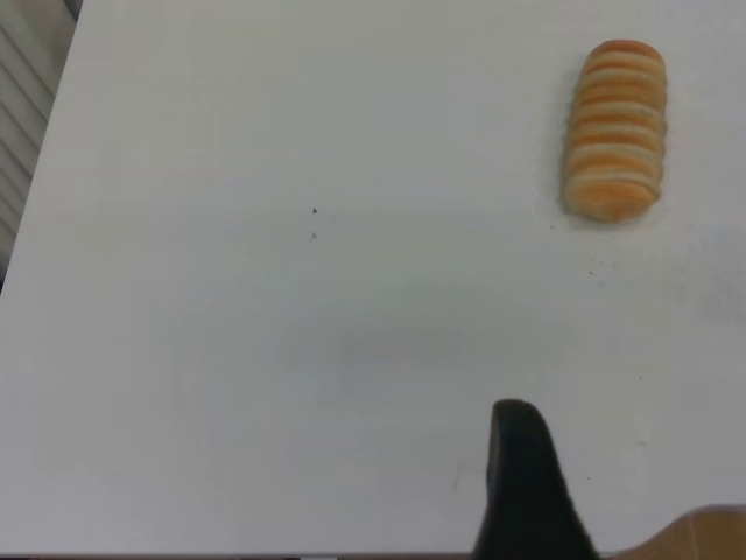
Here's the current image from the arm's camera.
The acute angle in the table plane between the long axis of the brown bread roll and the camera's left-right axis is 77°.
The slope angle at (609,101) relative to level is 17°.
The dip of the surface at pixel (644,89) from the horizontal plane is 13°.
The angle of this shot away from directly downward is 27°.
